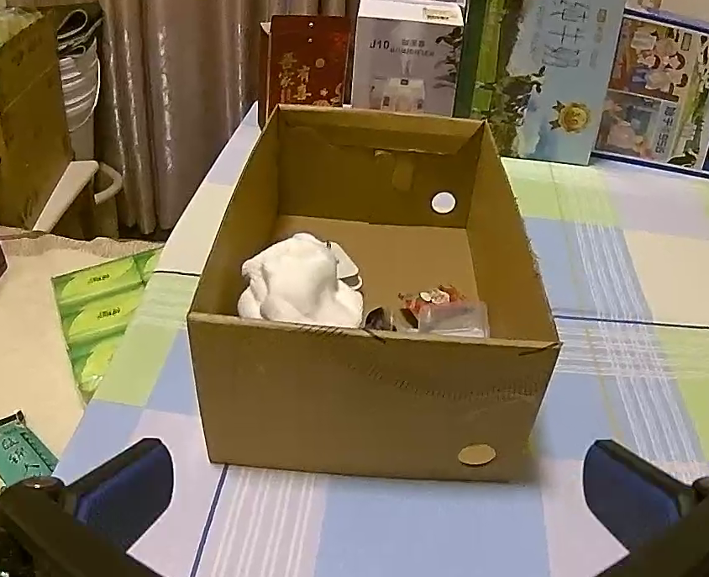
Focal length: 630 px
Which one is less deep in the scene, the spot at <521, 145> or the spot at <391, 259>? the spot at <391, 259>
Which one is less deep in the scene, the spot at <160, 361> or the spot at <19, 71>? the spot at <160, 361>
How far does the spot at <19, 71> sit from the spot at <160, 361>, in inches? around 37.4 inches
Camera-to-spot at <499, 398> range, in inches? around 14.1 inches
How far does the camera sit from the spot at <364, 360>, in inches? around 13.6 inches
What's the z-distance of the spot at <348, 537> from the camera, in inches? around 14.7 inches
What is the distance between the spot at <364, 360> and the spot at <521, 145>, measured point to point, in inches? around 22.3 inches
